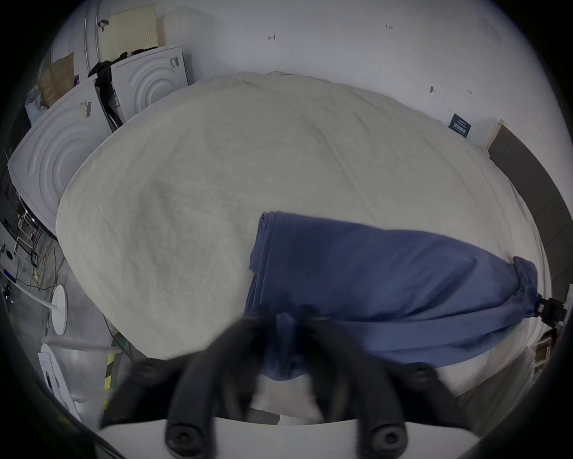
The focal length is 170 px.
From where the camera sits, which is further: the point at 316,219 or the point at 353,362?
the point at 316,219

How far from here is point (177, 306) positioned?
12.2cm

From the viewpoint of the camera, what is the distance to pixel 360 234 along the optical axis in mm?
155

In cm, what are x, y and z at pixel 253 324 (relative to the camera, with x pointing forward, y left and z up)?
(8.2, 1.8, -5.1)

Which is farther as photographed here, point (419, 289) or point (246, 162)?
point (246, 162)

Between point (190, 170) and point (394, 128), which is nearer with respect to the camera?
point (190, 170)

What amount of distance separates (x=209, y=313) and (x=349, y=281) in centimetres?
12.0

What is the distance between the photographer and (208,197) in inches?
7.20

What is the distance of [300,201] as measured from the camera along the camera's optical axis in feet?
0.598

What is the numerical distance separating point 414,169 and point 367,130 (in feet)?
0.417

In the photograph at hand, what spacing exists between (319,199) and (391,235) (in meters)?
0.087

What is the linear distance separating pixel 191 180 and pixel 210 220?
78mm

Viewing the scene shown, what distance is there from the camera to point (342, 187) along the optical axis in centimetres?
19.5

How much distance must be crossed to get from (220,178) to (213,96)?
0.438 m

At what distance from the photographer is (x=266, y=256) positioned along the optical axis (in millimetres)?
140

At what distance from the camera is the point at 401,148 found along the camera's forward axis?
0.884ft

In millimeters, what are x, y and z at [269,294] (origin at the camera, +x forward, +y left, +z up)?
(124, 13, -49)

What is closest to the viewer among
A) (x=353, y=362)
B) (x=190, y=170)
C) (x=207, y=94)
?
(x=353, y=362)

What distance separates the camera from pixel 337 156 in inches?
8.98

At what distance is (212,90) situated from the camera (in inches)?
18.35

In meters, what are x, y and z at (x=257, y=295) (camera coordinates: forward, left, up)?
(0.123, 0.022, -0.050)

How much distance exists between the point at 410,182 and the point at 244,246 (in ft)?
0.835

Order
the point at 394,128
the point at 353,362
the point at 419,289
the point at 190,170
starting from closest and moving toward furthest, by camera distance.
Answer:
the point at 353,362
the point at 419,289
the point at 190,170
the point at 394,128
